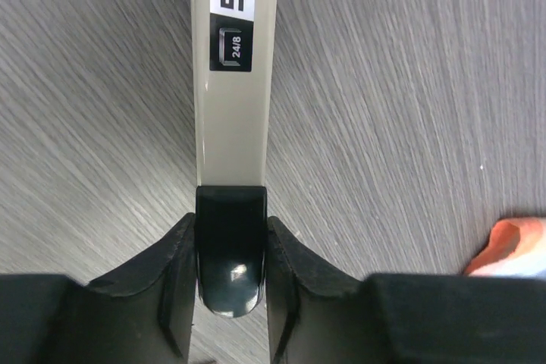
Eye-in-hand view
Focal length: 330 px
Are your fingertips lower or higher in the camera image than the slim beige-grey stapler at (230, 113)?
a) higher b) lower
b
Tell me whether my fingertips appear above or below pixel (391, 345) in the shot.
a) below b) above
b
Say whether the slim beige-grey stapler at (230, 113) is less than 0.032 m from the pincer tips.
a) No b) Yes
a
